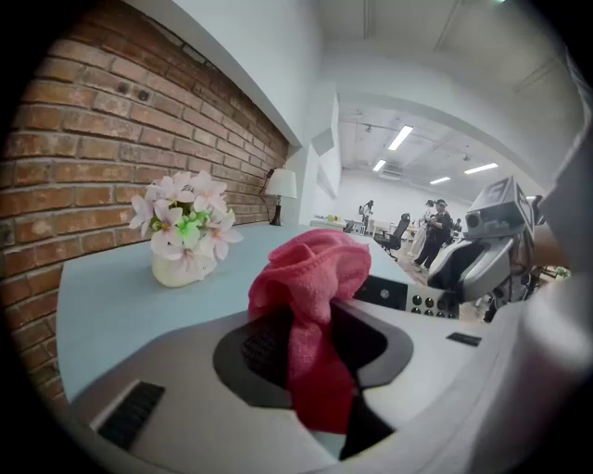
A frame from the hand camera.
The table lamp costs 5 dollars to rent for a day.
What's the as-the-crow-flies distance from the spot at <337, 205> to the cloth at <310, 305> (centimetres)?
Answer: Straight line: 450.8 centimetres.
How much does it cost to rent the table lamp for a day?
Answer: Renting the table lamp for a day costs 5 dollars.
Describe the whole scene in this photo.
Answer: A gripper holds a bunched-up reddish-pink cloth over a light blue table beside a brick wall. A vase of pale pink flowers and a lamp stand on the table. In the background is a bright white room with ceiling lights, office chairs and a few people.
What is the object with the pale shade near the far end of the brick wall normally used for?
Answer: Giving light
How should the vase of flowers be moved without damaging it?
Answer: Gently, holding the vase upright
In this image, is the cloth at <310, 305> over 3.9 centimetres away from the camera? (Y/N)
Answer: Y.
